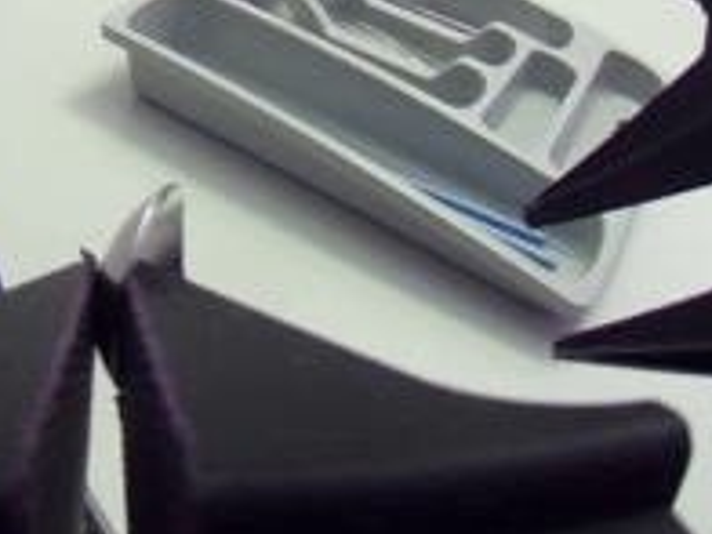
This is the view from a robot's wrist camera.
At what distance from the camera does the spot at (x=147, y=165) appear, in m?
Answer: About 0.508m
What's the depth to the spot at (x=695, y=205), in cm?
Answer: About 57.4cm
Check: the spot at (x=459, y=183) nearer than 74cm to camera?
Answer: Yep
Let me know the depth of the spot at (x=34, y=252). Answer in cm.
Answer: About 44.1cm
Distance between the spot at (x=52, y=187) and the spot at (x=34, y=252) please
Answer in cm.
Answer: About 5.5cm
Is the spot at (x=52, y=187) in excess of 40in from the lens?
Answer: Nope
